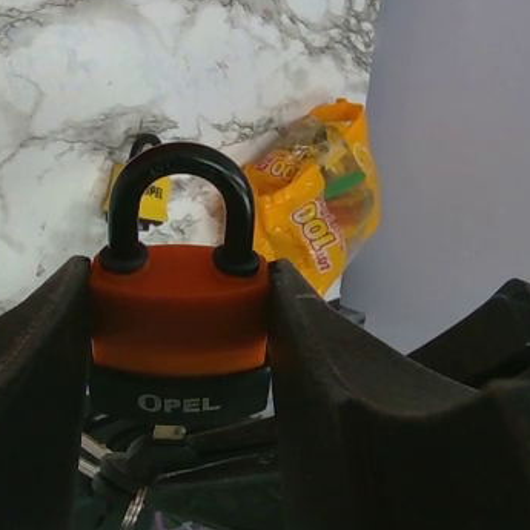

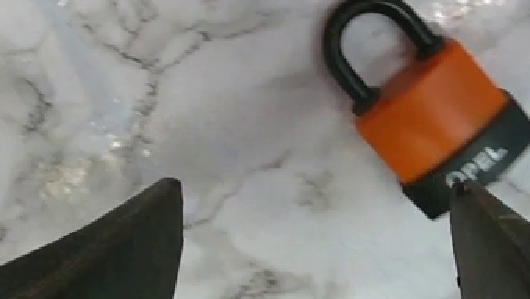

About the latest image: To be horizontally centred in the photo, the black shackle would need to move left.
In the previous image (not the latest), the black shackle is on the left.
